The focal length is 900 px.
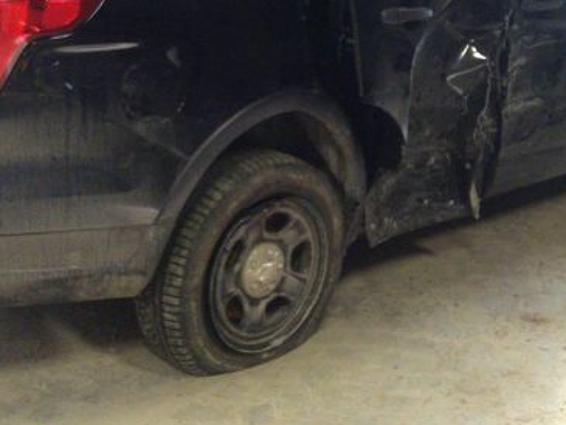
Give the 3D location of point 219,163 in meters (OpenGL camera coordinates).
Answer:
(-0.18, 0.14, -2.54)

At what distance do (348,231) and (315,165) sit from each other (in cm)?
29

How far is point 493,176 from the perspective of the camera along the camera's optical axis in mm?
3402

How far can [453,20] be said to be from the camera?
3.00 meters

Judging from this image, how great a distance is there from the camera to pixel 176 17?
2.26 meters

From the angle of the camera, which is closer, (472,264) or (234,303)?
(234,303)

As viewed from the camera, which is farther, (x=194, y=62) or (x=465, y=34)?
(x=465, y=34)

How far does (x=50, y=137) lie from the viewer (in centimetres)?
212

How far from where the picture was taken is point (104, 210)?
2.26m

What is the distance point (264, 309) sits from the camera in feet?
9.16

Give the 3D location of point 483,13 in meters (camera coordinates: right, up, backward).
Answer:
(0.70, 0.70, -3.10)

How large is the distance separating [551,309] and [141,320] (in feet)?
5.13

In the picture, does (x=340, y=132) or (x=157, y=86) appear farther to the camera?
(x=340, y=132)

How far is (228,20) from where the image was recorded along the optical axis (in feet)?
7.83

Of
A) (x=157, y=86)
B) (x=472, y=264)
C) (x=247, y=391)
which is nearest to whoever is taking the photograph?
(x=157, y=86)

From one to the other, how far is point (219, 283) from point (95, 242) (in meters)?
0.45

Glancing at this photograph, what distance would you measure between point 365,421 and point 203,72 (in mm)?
1081

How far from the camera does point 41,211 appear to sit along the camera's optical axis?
218 cm

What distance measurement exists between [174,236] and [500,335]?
127 cm

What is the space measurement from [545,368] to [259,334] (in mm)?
928

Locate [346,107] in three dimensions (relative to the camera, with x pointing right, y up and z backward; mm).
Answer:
(200, 333, -2823)

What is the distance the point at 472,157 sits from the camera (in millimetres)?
3283

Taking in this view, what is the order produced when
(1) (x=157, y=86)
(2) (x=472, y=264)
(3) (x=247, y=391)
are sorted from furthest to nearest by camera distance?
(2) (x=472, y=264) → (3) (x=247, y=391) → (1) (x=157, y=86)
